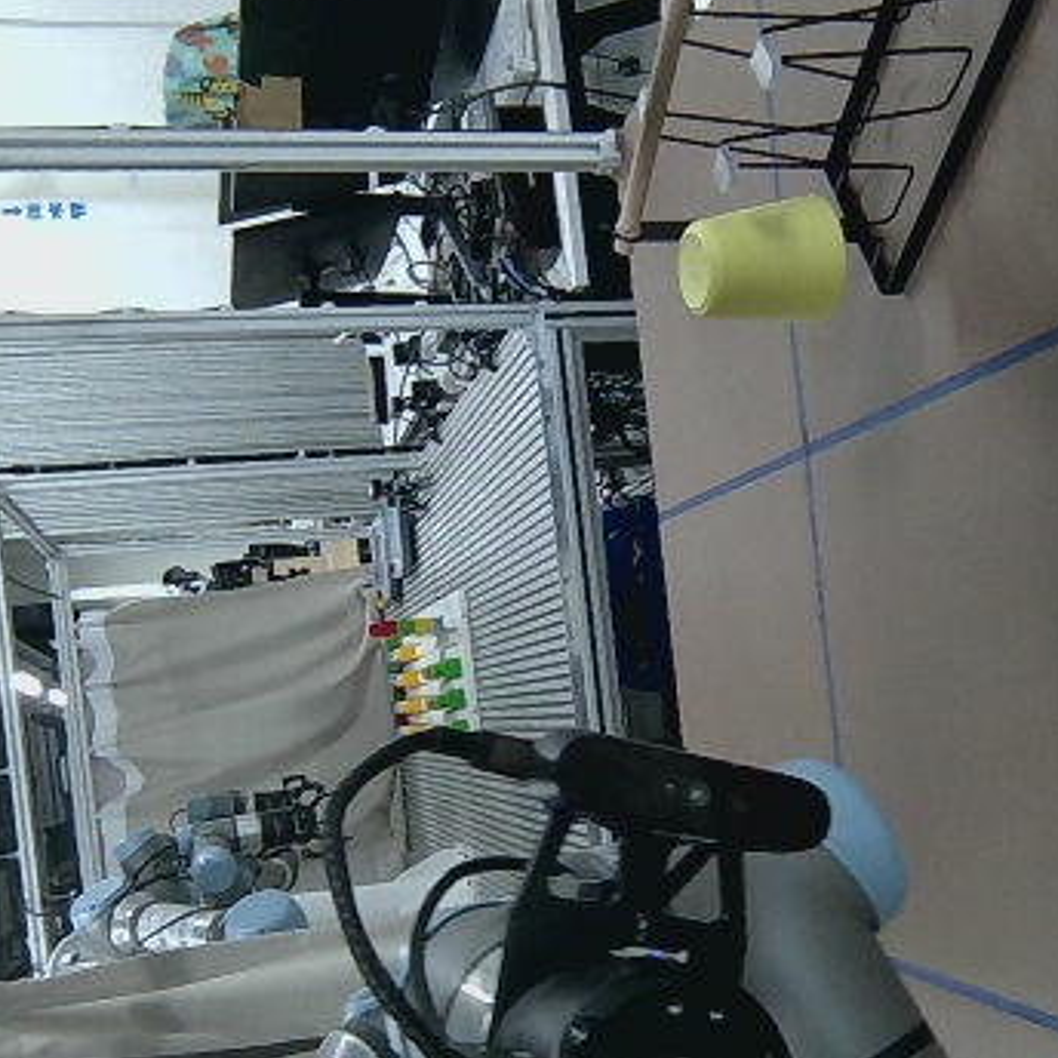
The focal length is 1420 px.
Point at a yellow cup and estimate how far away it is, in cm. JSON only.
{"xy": [767, 259], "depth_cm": 85.4}
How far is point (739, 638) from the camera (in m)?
1.33
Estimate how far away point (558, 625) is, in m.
2.22
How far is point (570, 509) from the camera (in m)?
2.15
